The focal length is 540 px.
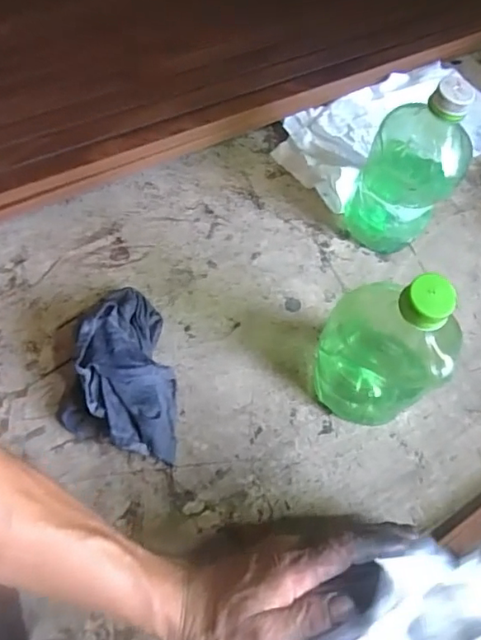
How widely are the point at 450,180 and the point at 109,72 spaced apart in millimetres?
410

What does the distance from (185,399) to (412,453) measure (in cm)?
20.1

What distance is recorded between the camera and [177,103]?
1.909 feet

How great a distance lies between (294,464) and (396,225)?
0.760 ft

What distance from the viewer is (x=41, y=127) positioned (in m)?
0.580

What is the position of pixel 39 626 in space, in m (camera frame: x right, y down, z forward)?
(-0.137, 0.212, 0.429)

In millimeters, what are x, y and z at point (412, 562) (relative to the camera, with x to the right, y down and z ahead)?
(121, 167, 384)

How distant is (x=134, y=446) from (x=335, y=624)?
0.194 metres

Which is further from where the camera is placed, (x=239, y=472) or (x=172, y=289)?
(x=172, y=289)

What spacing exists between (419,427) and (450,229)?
0.707 ft

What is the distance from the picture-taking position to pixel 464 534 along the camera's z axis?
0.415 m

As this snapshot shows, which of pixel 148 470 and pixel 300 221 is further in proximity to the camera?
pixel 300 221

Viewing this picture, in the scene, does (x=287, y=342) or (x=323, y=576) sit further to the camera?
(x=287, y=342)

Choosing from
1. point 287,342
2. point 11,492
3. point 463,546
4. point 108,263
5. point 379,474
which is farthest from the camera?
point 108,263

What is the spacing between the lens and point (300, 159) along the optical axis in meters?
0.590

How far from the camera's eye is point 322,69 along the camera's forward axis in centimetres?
58.3

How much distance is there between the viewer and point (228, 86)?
595mm

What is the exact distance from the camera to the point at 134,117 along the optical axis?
0.580 m

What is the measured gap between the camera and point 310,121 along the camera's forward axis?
1.963ft

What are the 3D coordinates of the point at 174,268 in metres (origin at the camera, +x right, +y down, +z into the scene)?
(-0.064, -0.055, 0.554)

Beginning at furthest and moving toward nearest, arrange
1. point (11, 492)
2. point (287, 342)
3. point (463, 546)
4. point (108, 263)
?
1. point (108, 263)
2. point (287, 342)
3. point (463, 546)
4. point (11, 492)

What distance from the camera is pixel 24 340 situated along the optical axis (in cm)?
53.8

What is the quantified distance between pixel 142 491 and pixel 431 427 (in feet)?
0.808
